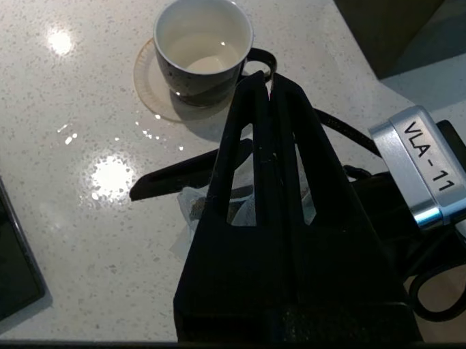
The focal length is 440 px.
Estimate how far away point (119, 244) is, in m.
0.42
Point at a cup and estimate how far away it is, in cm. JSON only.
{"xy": [203, 30], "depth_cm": 43.7}
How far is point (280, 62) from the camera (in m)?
0.52
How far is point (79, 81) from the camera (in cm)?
48.7
